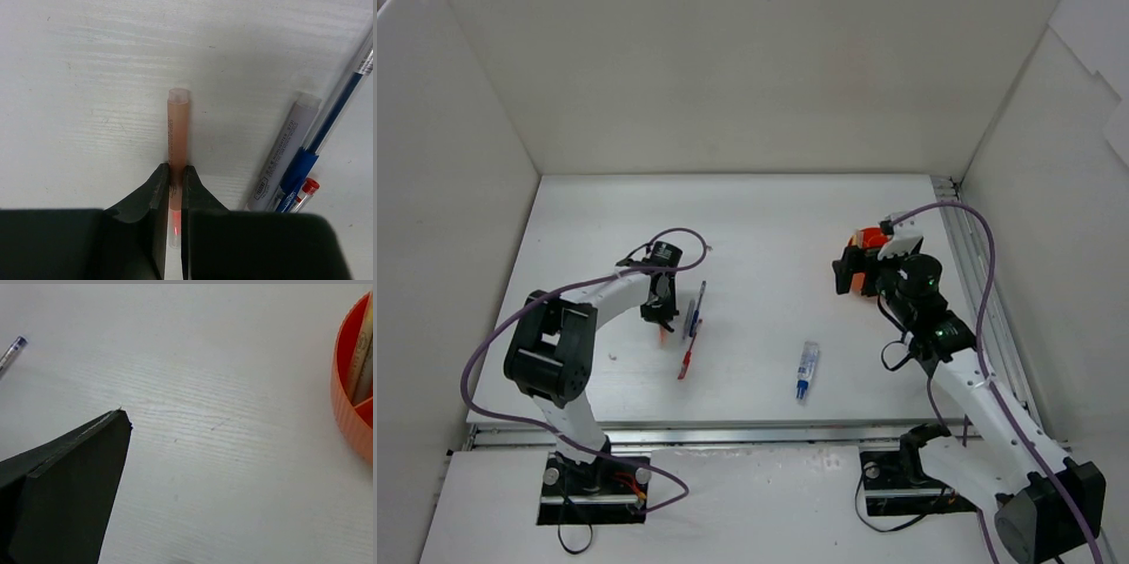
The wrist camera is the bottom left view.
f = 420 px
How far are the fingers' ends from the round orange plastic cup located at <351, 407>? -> 148 millimeters
